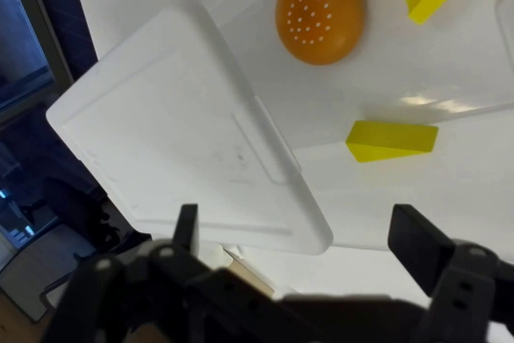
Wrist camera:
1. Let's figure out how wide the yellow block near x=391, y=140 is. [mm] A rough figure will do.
around 32 millimetres
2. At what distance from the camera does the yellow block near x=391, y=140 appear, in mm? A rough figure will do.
around 299 millimetres
